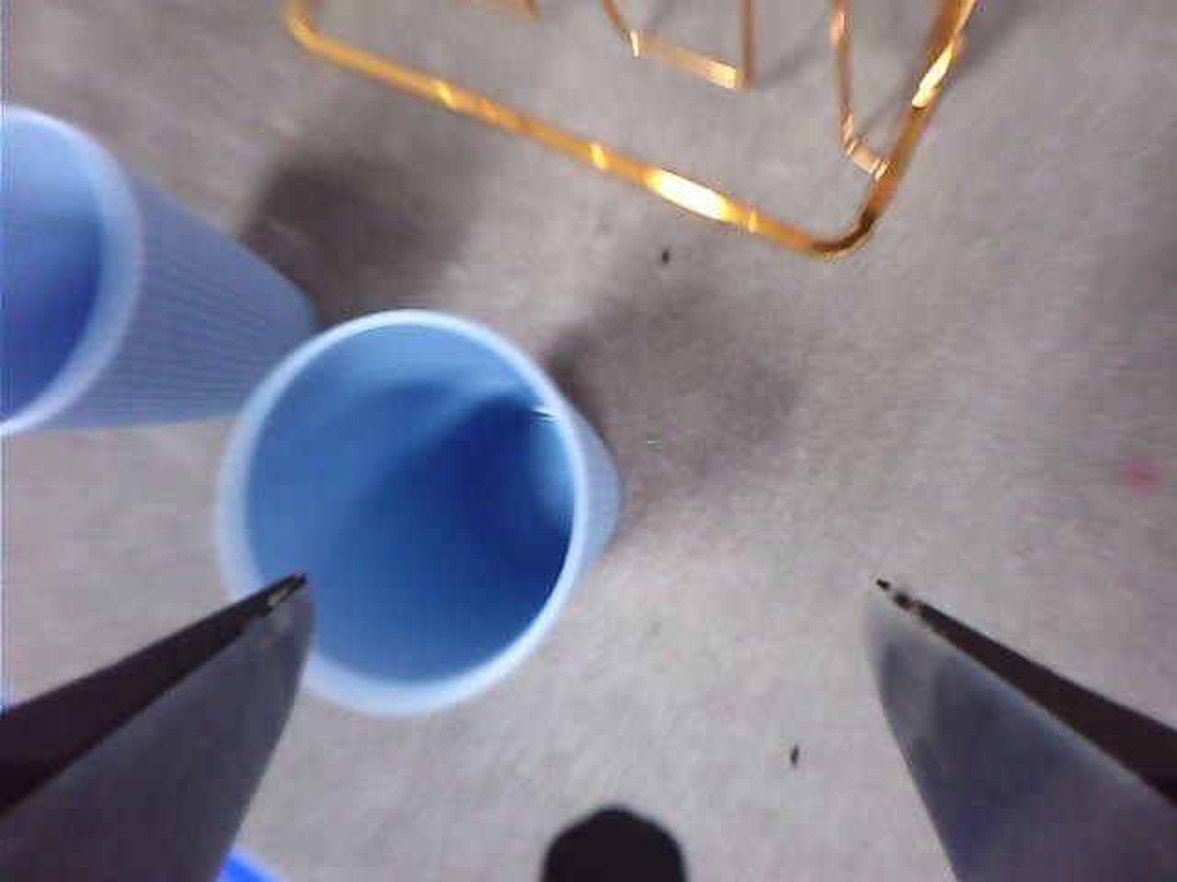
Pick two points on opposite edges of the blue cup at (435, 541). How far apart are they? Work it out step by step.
Actual span ≈ 8.6 cm
Opposite edges: (285, 360), (528, 653)
Apparent span = √((528 - 285)² + (653 - 360)²) = 381 px
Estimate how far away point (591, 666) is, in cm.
27.4
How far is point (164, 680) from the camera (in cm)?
9.2
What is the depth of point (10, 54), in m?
0.33
